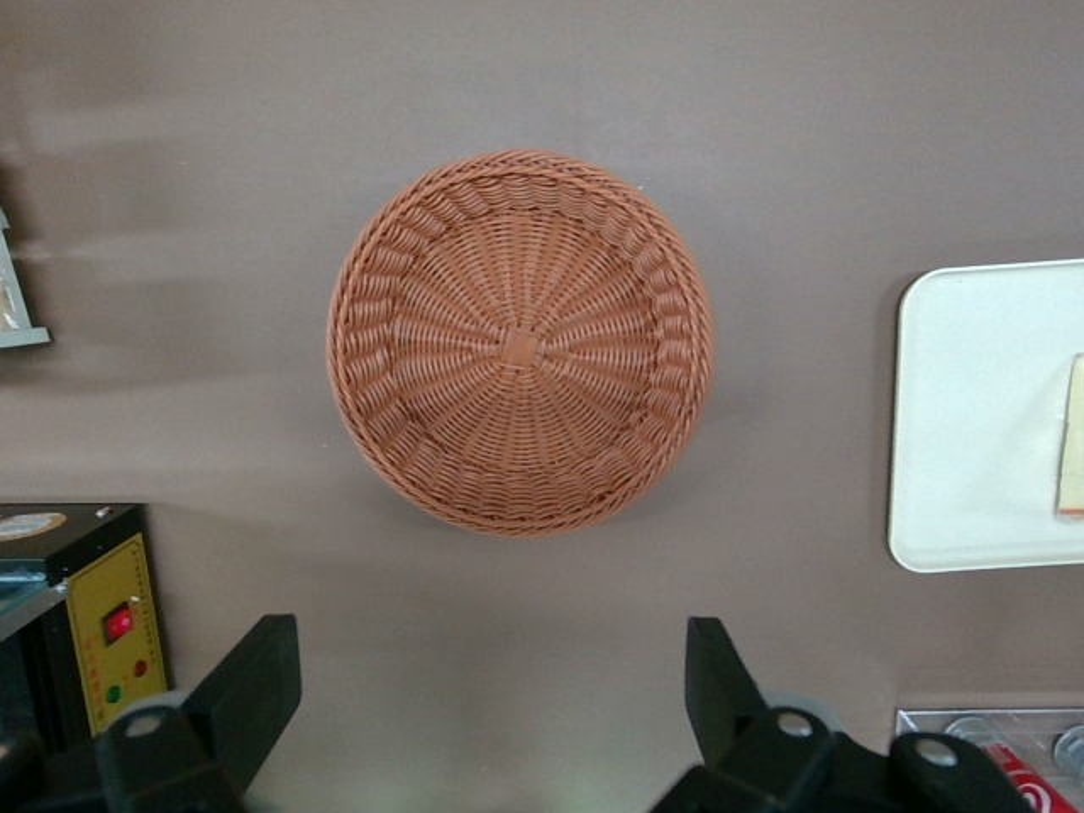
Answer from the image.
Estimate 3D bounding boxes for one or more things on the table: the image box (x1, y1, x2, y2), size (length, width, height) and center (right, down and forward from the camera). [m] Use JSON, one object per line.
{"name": "round wicker basket", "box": [327, 151, 713, 535], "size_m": [0.283, 0.281, 0.060], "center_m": [-0.016, -0.044, 0.524]}

